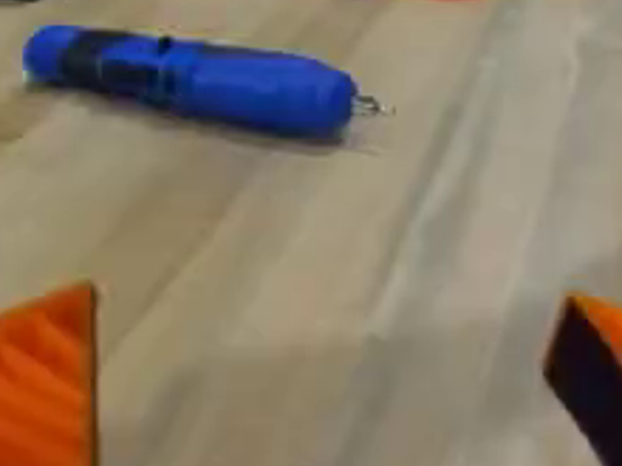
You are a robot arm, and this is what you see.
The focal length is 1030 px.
How far would I have to move to get from the spot at 258,24 to the spot at 465,402 in a straight line? Reply in plain English. Answer: The 3D distance between the spot at 258,24 and the spot at 465,402 comes to 41.2cm.
Of the two, the spot at 527,156 and the spot at 258,24, which one is farther back? Reply in plain English. Answer: Between the spot at 527,156 and the spot at 258,24, the more distant from the lens is the spot at 258,24.
Can you tell me whether the spot at 289,57 or the spot at 465,402 is closer to the camera? Reply in plain English. Answer: Out of the spot at 289,57 and the spot at 465,402, closest to the camera is the spot at 465,402.
